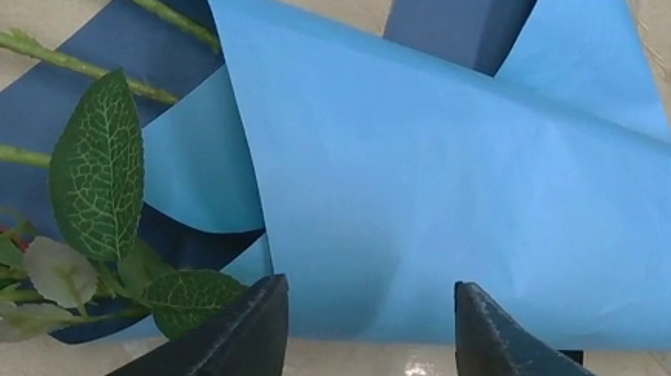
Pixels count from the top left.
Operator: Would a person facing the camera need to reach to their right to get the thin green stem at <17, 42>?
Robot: Yes.
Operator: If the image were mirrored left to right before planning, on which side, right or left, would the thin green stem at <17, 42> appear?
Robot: Right.
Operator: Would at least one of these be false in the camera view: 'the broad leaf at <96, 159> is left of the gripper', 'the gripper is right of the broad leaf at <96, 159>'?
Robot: No.
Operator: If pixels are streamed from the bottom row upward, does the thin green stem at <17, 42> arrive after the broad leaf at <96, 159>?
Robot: Yes.
